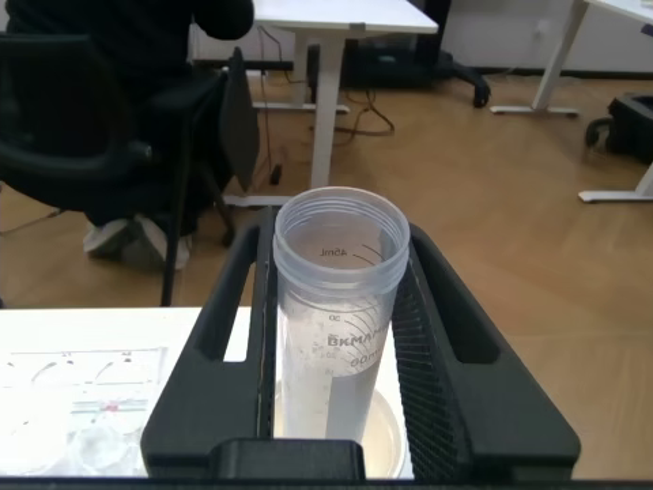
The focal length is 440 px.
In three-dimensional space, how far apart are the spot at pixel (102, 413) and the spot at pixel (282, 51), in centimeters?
313.9

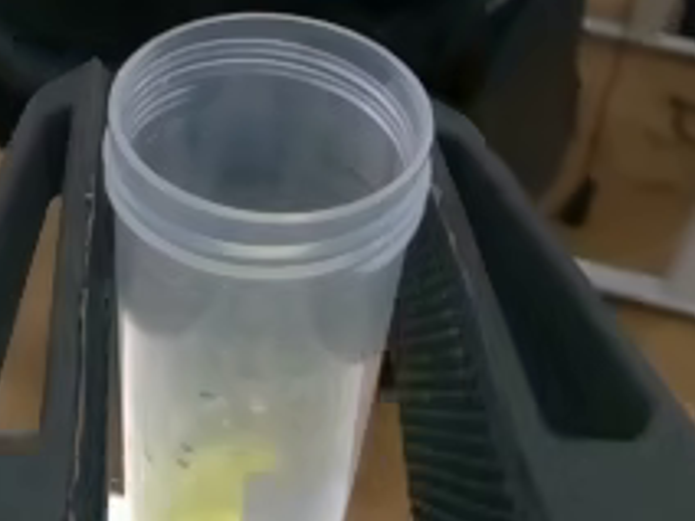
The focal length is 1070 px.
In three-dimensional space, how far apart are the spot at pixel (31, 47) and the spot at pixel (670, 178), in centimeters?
142.9

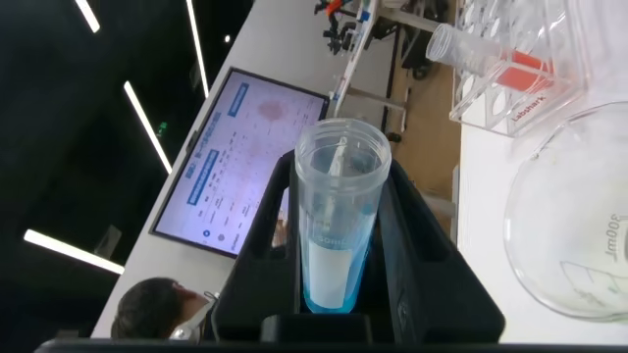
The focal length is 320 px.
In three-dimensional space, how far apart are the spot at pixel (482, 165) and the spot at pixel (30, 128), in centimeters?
424.6

